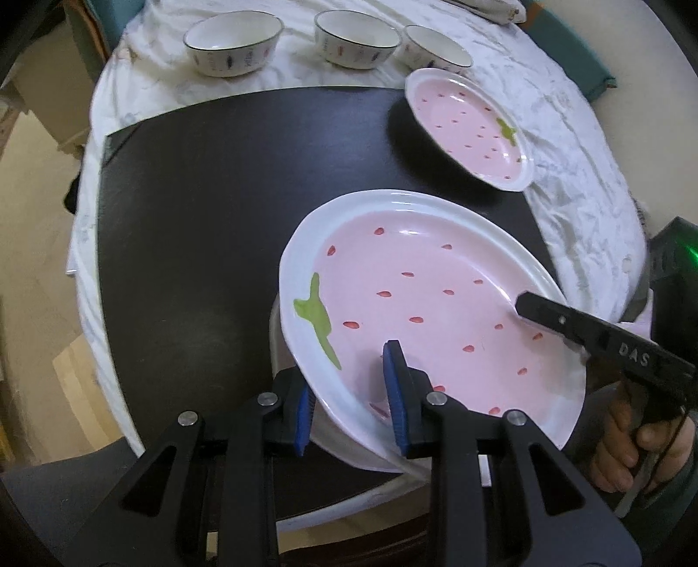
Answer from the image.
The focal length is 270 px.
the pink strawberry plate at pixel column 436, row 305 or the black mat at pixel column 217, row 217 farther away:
black mat
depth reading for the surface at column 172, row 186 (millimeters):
180
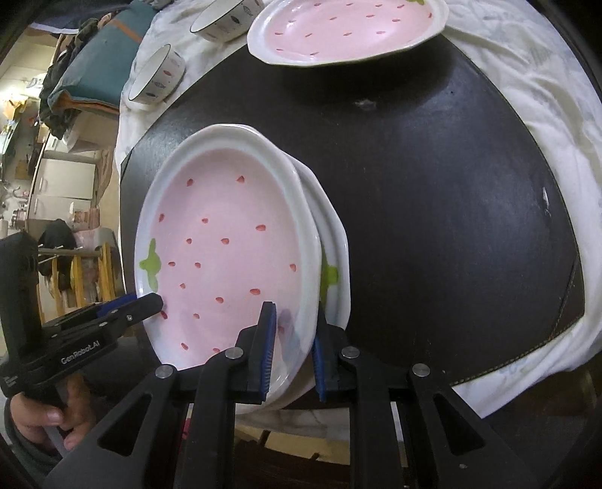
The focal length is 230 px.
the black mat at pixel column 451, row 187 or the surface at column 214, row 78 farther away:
surface at column 214, row 78
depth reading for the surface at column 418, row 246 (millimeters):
121
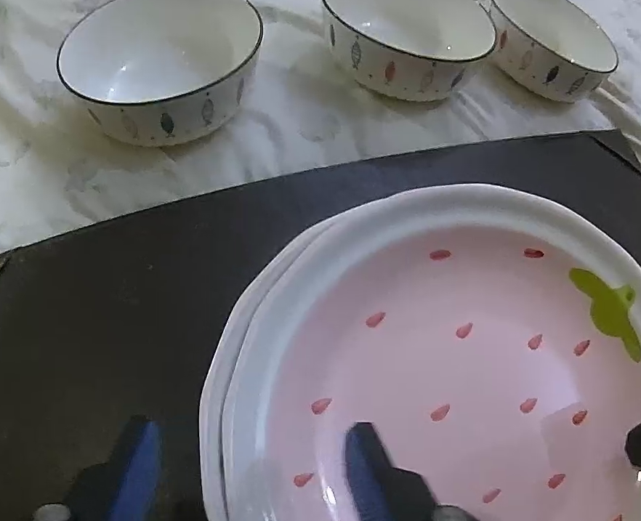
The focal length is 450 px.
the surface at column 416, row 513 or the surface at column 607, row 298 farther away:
surface at column 607, row 298
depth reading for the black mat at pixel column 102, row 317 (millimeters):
190
